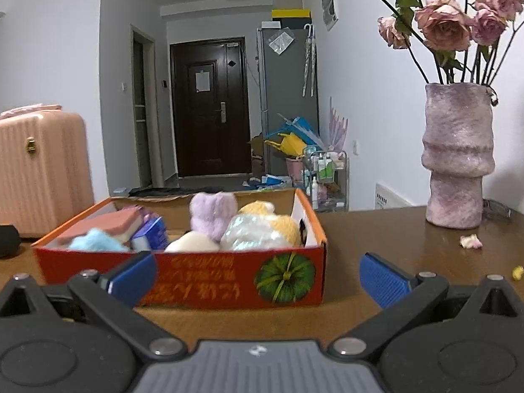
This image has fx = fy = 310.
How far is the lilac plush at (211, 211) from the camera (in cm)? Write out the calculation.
Actual span ≈ 5.0 cm
Edge pixels: (201, 232), (220, 193)
Apparent span = √((220 - 201)² + (232 - 193)²) = 43 px
Depth = focal length · actual span / apparent span = 310 · 5.0 / 43 = 36.0 cm
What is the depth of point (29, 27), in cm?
230.2
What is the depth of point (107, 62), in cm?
262.3
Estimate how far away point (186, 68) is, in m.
4.630
